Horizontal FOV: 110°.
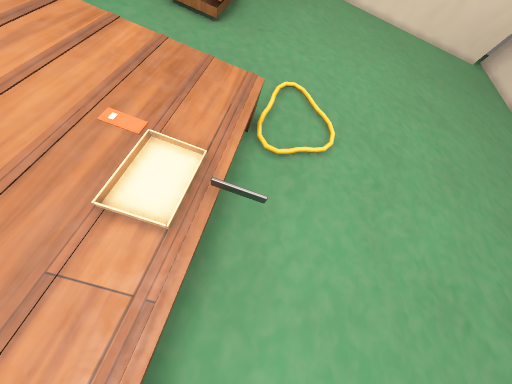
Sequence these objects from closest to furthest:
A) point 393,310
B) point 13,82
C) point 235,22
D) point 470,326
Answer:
point 13,82 < point 393,310 < point 470,326 < point 235,22

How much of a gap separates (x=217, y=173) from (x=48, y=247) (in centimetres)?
29.4

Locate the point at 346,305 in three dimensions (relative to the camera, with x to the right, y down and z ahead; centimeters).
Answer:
(25.5, 32.0, 51.1)

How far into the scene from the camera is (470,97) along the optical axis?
139.1cm

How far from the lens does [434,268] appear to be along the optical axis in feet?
2.096

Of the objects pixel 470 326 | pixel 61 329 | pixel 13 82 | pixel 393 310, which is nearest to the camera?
pixel 61 329

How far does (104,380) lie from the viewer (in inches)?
9.26

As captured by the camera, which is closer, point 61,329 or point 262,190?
point 61,329

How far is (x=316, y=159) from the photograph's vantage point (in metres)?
0.719

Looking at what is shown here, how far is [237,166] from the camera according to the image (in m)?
0.615

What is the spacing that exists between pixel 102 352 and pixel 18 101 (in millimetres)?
494

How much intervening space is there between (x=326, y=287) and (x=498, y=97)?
2.392m

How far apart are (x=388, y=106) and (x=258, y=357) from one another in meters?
1.298

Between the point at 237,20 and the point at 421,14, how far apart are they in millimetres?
1732

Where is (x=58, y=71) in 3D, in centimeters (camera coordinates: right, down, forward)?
(-45.1, -27.5, 41.3)

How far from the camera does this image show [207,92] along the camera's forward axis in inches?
19.74

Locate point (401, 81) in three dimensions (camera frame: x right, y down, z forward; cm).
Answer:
(97.1, -73.8, 120.8)

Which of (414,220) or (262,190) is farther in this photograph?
(414,220)

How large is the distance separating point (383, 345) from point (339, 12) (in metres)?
2.127

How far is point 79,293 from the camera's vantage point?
266 mm

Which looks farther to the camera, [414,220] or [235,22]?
[235,22]

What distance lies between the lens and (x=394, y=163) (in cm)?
82.9

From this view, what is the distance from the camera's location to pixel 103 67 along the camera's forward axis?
1.474 ft
